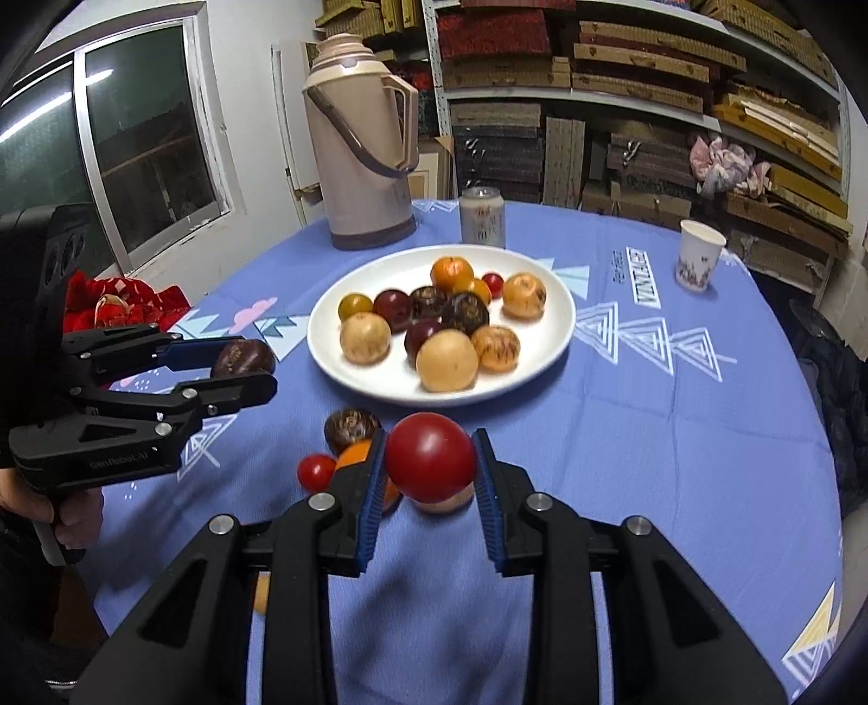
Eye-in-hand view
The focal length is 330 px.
Suppose the image is a map with north at the bottom. Is the red tomato at (x=429, y=451) north of the orange fruit at (x=447, y=270)?
Yes
If you sort the red tomato at (x=429, y=451) and the paper cup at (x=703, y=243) by x ascending, which is at index 0, the red tomato at (x=429, y=451) or the paper cup?
The red tomato
If this photo were flipped left-to-right, on which side would the paper cup appear, right or left?
Left
